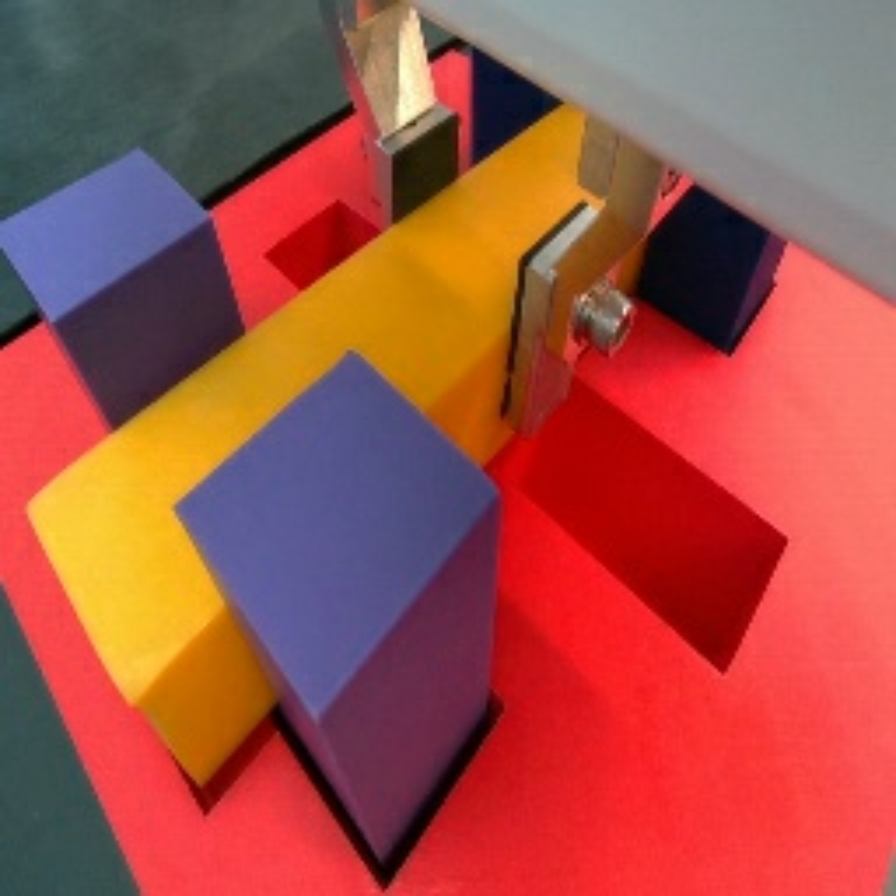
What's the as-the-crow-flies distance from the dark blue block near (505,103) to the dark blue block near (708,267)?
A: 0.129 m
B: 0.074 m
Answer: B
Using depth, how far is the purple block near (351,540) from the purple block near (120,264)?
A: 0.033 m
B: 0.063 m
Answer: B
